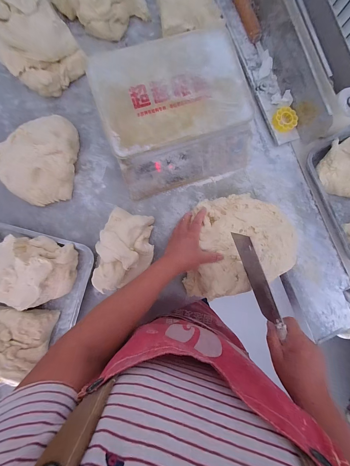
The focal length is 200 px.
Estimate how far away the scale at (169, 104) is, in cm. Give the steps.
Edge pixels: (103, 129), (248, 85)
Physical size parallel to the image plane ≈ 37.2 cm
Size in the image = sqrt((248 - 103)^2 + (129 - 85)^2) = 152 px
Distance = focal length * physical size / size in the image = 200 * 37.2 / 152 = 48.9 cm
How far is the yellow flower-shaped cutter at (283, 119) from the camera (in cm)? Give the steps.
Edge pixels: (271, 119), (298, 119)
Physical size parallel to the image plane ≈ 7.2 cm
Size in the image = 298 - 271 = 27 px
Distance = focal length * physical size / size in the image = 200 * 7.2 / 27 = 53.3 cm
